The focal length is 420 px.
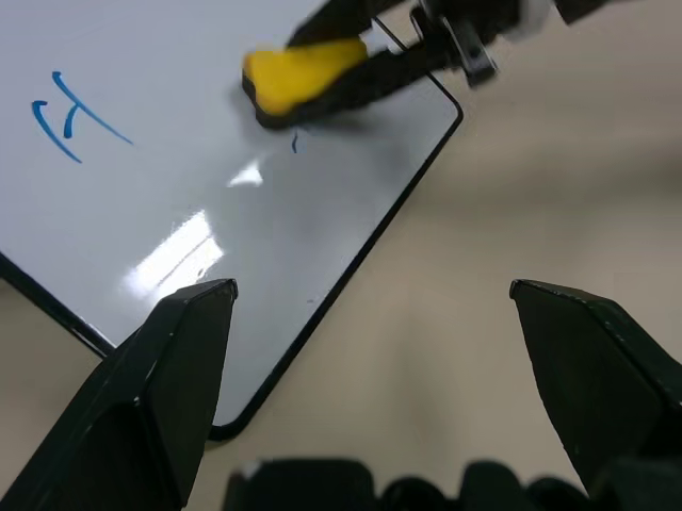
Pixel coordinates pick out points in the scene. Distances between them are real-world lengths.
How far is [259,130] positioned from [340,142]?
48mm

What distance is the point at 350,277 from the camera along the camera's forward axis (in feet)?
0.648

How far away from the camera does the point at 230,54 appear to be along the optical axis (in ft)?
0.706

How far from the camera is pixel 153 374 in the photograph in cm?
6.2

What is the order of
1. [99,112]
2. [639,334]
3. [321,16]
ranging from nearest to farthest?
1. [639,334]
2. [99,112]
3. [321,16]

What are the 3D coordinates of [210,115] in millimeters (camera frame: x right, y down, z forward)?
(-61, -66, 195)

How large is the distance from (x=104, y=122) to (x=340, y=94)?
0.105 metres

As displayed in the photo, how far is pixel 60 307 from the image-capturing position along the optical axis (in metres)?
0.134

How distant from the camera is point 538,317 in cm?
9.3

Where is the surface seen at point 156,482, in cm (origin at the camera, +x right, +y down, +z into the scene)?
(-2.9, 3.5, 6.5)

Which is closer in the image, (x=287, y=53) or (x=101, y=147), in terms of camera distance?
(x=101, y=147)

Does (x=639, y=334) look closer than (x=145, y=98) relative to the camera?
Yes

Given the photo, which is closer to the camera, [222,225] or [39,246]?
[39,246]

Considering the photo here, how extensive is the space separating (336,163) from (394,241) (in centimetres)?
5.3

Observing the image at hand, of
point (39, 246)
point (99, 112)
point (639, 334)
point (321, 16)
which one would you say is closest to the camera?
point (639, 334)

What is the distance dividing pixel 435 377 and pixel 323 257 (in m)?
0.073

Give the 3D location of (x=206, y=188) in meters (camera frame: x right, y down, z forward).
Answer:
(-0.058, -0.029, 0.179)

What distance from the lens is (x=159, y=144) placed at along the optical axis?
0.175m

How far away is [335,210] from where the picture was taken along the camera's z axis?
211mm

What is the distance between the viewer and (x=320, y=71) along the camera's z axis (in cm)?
20.6

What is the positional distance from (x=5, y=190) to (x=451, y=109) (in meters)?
0.265

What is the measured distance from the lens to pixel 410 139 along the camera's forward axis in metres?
0.265
